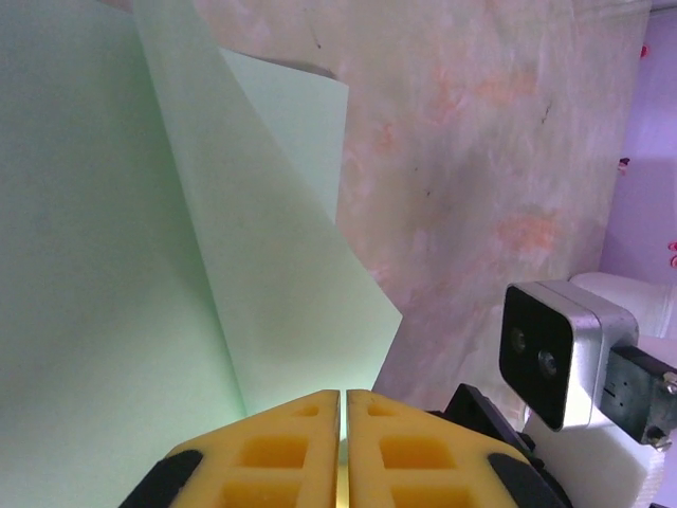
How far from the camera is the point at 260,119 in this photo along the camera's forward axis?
0.116 meters

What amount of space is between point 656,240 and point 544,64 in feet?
1.484

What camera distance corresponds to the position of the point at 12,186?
8.0 cm

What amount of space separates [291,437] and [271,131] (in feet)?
0.286

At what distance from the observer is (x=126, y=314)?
3.97 inches

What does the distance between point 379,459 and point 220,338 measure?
0.073 meters

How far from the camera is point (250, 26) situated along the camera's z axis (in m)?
0.114

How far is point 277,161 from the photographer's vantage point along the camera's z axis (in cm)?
12.1

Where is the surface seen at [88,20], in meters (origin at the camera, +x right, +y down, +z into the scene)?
(-0.052, -0.048, 0.086)

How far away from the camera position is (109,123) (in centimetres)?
9.2

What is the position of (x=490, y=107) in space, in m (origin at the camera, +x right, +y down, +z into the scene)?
(0.088, -0.085, 0.239)

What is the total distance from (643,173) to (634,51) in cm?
17.6

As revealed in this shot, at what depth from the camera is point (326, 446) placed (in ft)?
0.217

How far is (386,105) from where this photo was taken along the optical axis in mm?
165

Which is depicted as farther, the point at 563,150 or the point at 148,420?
the point at 563,150

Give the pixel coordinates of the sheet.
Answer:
(287, 297)

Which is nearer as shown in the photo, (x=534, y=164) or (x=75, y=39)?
(x=75, y=39)

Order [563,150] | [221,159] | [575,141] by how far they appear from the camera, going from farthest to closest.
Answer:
[575,141] > [563,150] > [221,159]
